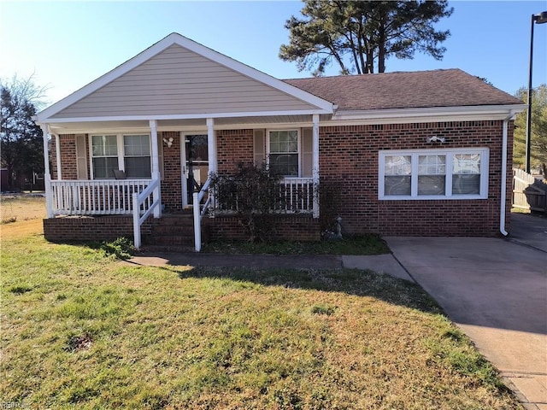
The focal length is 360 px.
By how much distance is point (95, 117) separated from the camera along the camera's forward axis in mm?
8289

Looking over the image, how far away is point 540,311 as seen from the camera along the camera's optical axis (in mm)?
4156

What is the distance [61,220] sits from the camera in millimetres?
8500

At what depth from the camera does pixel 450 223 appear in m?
8.96

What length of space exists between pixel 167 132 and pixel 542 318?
30.3ft

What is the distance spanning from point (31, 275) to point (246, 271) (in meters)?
3.34

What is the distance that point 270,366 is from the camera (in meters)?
2.95

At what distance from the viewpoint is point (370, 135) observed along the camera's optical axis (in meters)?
9.04

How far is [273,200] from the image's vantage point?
766cm

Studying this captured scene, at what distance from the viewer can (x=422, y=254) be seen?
701 centimetres

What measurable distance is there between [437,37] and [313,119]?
1661 centimetres

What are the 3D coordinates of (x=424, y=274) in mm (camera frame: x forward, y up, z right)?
(5602, -1099, 2380)

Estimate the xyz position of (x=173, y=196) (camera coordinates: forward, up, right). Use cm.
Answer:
(1021, 26, -289)

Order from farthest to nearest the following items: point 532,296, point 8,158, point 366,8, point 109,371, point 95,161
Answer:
point 8,158, point 366,8, point 95,161, point 532,296, point 109,371

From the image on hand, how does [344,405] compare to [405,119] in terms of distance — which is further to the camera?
[405,119]

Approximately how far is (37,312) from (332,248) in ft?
17.2

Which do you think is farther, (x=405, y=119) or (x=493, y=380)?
(x=405, y=119)

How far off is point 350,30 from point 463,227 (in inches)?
659

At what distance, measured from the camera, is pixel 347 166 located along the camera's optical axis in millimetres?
9195

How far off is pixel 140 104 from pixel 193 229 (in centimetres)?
317

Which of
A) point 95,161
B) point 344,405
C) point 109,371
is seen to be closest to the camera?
point 344,405

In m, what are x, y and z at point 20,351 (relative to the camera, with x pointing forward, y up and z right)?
(3.23, -1.33, -2.31)
